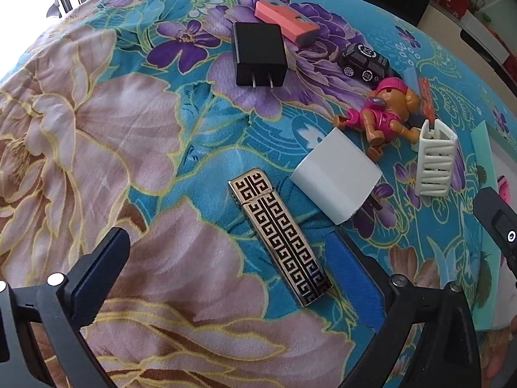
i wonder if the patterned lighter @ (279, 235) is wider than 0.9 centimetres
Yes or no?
yes

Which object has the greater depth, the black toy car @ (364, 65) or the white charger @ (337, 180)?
the black toy car

